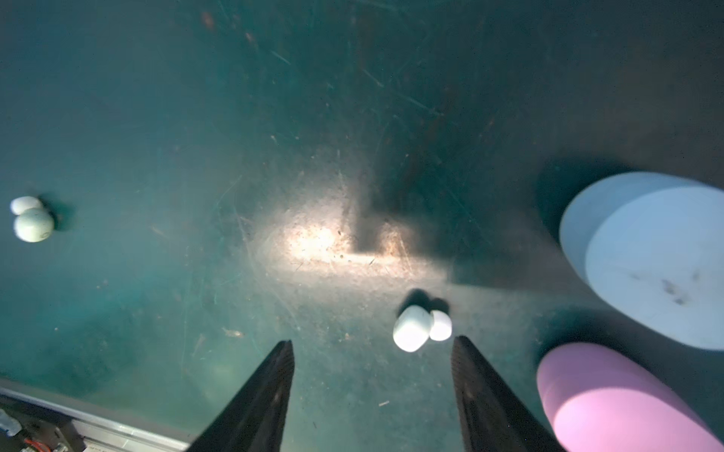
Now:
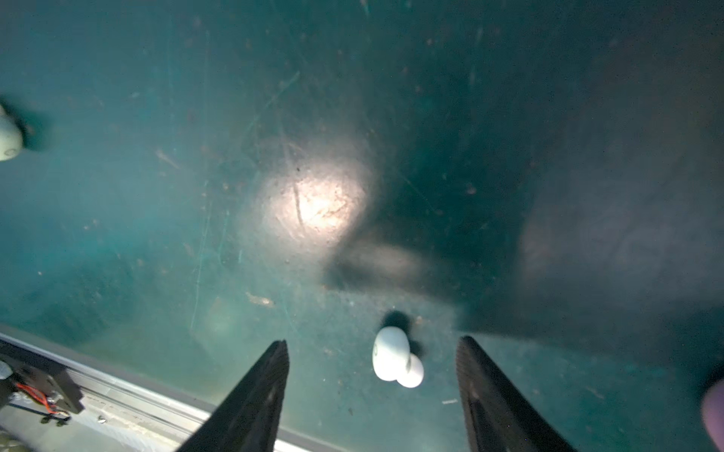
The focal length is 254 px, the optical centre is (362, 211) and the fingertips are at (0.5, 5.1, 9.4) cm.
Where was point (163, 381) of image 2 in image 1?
[160, 420]
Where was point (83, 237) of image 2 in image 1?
[95, 295]
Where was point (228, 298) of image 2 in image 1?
[209, 334]
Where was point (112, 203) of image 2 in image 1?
[119, 266]
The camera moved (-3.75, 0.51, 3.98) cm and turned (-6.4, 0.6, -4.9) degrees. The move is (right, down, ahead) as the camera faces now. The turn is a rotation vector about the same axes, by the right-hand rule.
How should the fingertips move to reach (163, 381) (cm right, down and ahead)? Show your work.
Same point in image 1: (160, 420)
Lens distortion: small, but non-square pixels can throw off triangulation
Depth ≈ 20.3 cm
Right of the camera ≈ -16.0 cm
Down from the camera ≈ 12.7 cm
Offset = (right, down, depth) - fingertips = (-16.0, 12.7, 20.3) - (0.5, 5.1, 9.4) = (-16.5, 7.6, 10.9) cm
Would closing now pinch that exact spot? no
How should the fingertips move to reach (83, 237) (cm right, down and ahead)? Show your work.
Same point in image 1: (95, 295)
Lens distortion: small
With the camera's turn undone = (95, 295) rotated by (6.4, -0.6, 4.9) degrees = (91, 243)
Disparity in x = 91 - 83 = 8 px, too small to triangulate
Depth ≈ 15.0 cm
Right of the camera = (x - centre x) × depth / focal length = (83 - 362) × 15.0 / 254 = -16.5 cm
Down from the camera = (y - centre y) × depth / focal length = (237 - 211) × 15.0 / 254 = 1.5 cm
Offset = (right, down, depth) - fingertips = (-16.5, 1.5, 15.0) - (0.5, 5.1, 9.4) = (-17.0, -3.6, 5.6) cm
Would closing now pinch that exact spot? no
